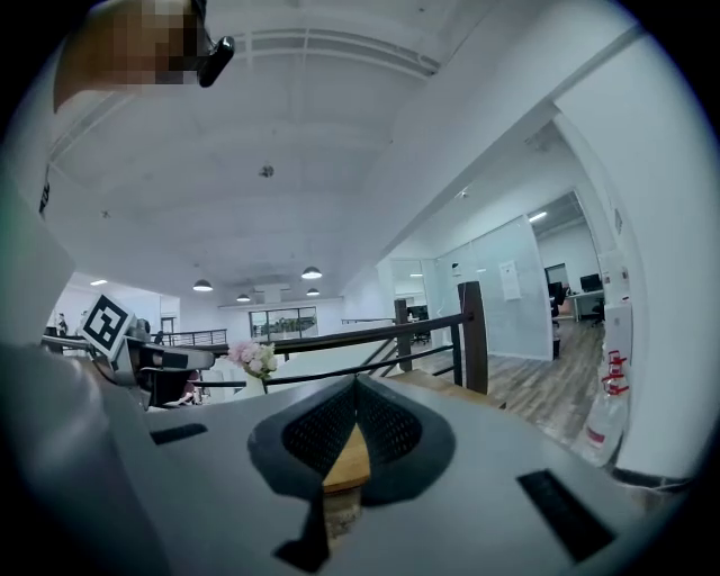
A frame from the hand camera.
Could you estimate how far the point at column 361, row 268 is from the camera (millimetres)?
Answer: 3926 mm.
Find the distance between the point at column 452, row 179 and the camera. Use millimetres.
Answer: It's about 1208 mm away.
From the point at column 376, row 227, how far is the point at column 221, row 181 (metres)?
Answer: About 2.842 m, straight-line.
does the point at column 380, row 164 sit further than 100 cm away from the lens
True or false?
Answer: True.
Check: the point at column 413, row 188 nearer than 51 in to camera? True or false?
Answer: False.
